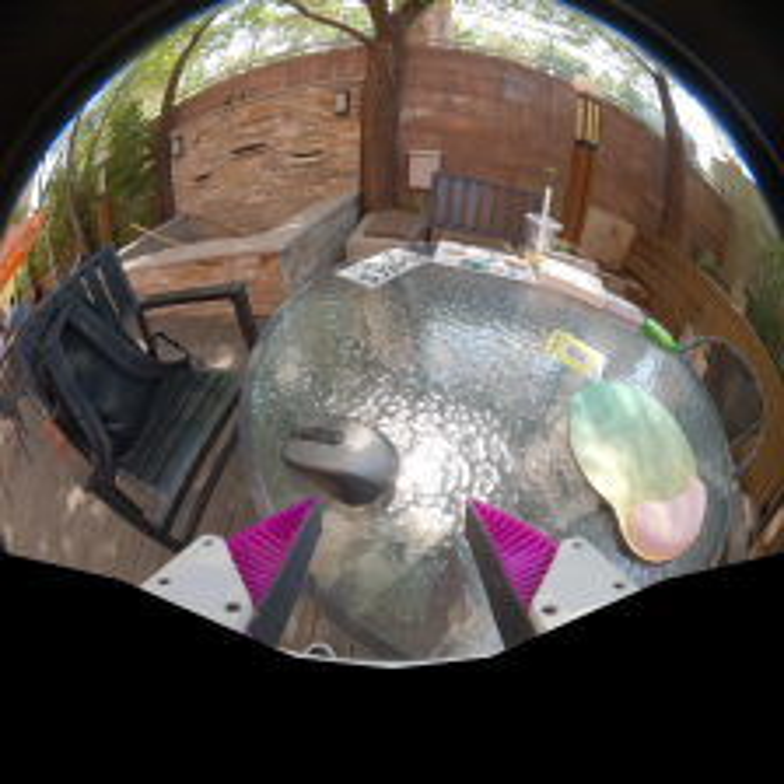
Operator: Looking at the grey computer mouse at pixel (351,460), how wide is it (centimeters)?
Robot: About 5.2 centimeters.
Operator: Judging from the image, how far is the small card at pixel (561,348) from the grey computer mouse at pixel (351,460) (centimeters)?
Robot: About 33.3 centimeters.
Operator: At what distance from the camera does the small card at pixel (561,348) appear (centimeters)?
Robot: About 38.0 centimeters.
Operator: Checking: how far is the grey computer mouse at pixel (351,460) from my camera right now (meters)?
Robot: About 0.212 meters.
